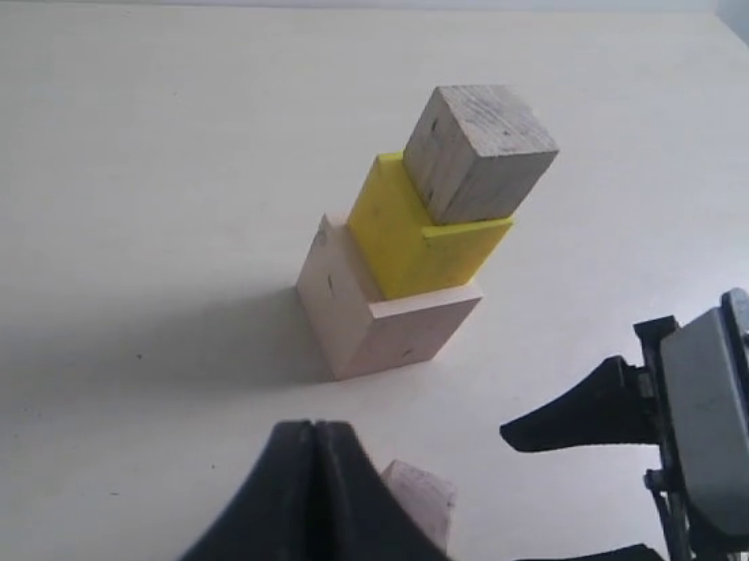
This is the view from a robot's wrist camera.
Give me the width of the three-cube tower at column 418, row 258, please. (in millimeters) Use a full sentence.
A grasp on the three-cube tower at column 418, row 258 requires a jaw opening of about 86 millimeters.

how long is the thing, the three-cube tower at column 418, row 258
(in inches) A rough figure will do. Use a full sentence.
Measured along its longest side, the three-cube tower at column 418, row 258 is about 8 inches.

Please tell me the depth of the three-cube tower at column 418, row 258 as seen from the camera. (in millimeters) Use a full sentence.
Measured from the camera, the three-cube tower at column 418, row 258 is 361 millimeters away.

